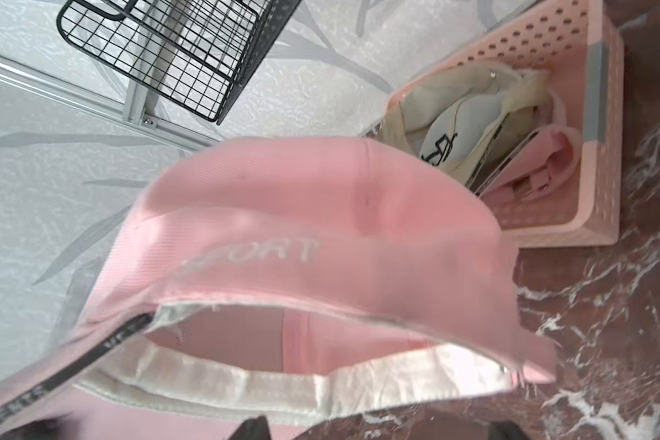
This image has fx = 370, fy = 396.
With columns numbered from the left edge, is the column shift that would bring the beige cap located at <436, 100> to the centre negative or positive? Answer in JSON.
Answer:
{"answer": "negative"}
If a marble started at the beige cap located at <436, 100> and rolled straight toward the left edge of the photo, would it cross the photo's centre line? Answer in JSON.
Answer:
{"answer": "yes"}
